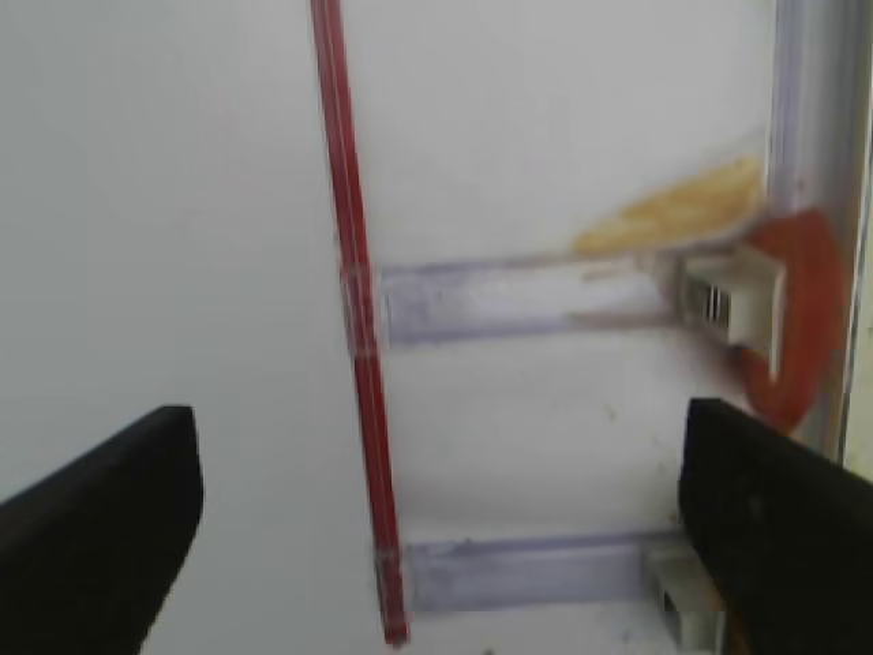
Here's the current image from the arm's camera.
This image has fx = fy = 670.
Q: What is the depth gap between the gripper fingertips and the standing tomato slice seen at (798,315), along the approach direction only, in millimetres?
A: 102mm more.
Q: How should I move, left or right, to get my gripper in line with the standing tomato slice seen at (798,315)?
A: Pretty sure it's right.
